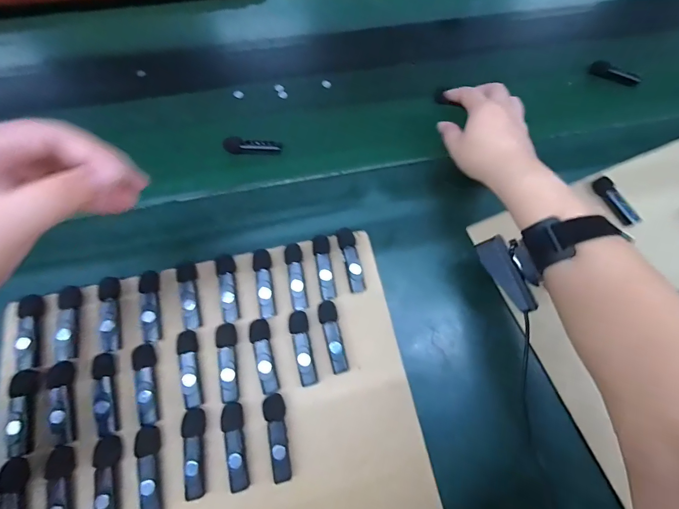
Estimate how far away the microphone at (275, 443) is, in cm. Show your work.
Edges: (272, 394), (285, 481)
True size across the view ≈ 7.6 cm
Size in pixels = √((285 − 272)² + (481 − 394)²) = 88 px
Focal length ≈ 360 px
Depth = focal length × true size / size in pixels = 360 × 7.6 / 88 = 31.1 cm
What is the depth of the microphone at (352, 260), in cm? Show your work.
Edges: (343, 228), (360, 292)
True size across the view ≈ 6.8 cm
Size in pixels = √((360 − 343)² + (292 − 228)²) = 66 px
Depth = focal length × true size / size in pixels = 360 × 6.8 / 66 = 37.1 cm
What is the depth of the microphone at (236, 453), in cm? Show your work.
Edges: (230, 402), (238, 492)
True size across the view ≈ 7.6 cm
Size in pixels = √((238 − 230)² + (492 − 402)²) = 90 px
Depth = focal length × true size / size in pixels = 360 × 7.6 / 90 = 30.4 cm
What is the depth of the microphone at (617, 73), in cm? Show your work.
Edges: (589, 65), (640, 82)
True size across the view ≈ 7.8 cm
Size in pixels = √((640 − 589)² + (82 − 65)²) = 54 px
Depth = focal length × true size / size in pixels = 360 × 7.8 / 54 = 52.0 cm
